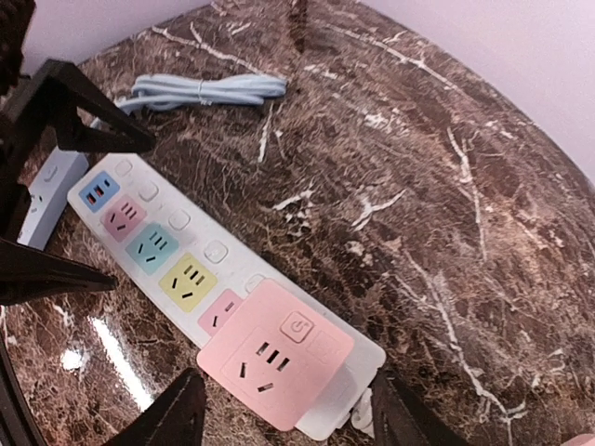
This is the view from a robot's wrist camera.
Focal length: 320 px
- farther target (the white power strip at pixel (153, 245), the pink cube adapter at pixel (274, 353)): The white power strip
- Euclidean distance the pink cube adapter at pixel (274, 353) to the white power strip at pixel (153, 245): 0.137 metres
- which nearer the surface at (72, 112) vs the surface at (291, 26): The surface at (72, 112)
